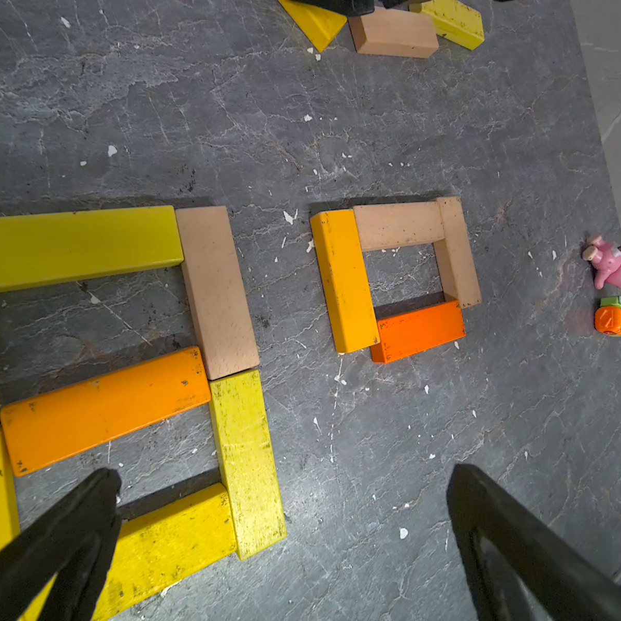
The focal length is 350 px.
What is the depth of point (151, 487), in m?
0.180
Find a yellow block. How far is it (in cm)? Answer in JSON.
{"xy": [47, 249], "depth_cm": 16.0}
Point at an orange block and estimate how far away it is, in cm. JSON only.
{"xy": [71, 419], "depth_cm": 15.7}
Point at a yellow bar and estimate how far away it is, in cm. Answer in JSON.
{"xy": [240, 428], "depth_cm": 19.0}
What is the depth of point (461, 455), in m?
0.283
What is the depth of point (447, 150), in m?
0.325
